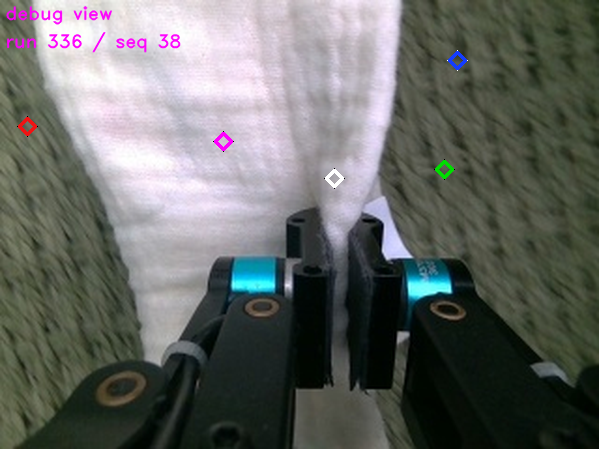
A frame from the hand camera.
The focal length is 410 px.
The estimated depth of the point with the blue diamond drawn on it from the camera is 11.2 cm.
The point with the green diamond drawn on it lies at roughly 11.8 cm from the camera.
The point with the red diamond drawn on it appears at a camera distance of 10.8 cm.
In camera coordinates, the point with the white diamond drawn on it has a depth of 9.5 cm.
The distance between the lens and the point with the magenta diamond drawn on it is 9.5 cm.
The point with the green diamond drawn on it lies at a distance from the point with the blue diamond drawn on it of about 3.0 cm.
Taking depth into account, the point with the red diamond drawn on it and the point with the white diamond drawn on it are 8.4 cm apart.
